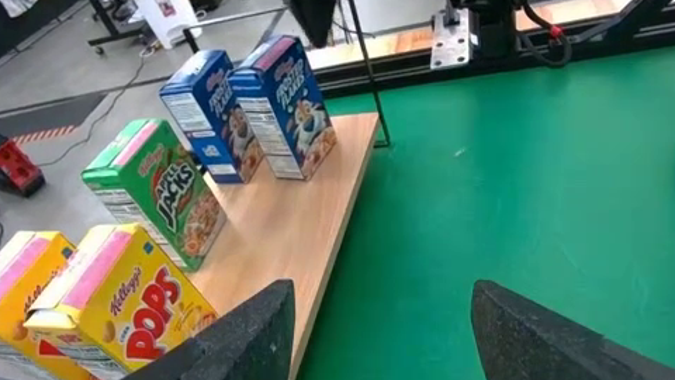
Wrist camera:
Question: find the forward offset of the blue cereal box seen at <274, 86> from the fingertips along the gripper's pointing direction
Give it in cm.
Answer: 32.2

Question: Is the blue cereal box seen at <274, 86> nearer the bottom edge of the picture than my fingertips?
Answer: no

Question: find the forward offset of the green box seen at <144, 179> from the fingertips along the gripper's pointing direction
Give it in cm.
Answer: 25.5

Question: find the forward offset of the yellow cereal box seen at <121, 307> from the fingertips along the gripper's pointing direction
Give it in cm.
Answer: 13.3

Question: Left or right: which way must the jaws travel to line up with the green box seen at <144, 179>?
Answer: left

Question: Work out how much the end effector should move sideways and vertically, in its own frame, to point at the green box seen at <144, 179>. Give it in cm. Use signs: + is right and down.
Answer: [-17.0, 3.8]

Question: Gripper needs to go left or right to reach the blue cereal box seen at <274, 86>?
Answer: left

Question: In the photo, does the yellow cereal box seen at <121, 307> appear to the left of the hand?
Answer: yes

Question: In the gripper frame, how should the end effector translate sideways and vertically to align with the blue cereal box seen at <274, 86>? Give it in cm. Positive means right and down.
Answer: [-7.2, -2.8]

